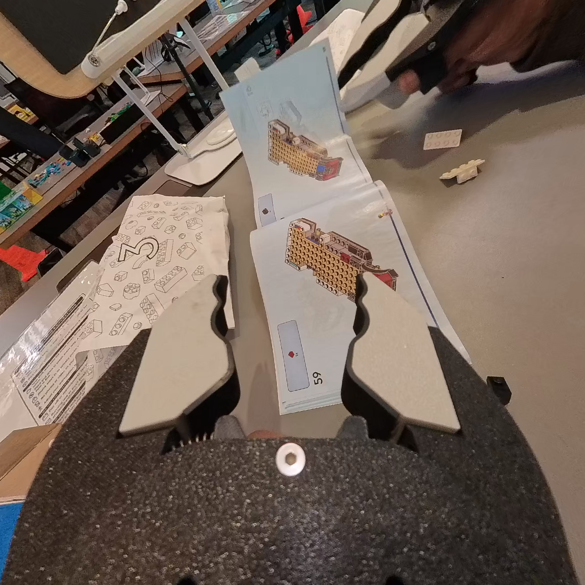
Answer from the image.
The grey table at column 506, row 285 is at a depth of 7 inches.
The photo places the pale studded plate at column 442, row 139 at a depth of 10 inches.
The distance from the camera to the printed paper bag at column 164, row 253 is 10 inches.
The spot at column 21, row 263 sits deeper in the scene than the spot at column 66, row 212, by 44 inches.
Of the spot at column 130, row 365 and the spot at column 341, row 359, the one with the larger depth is the spot at column 341, row 359.
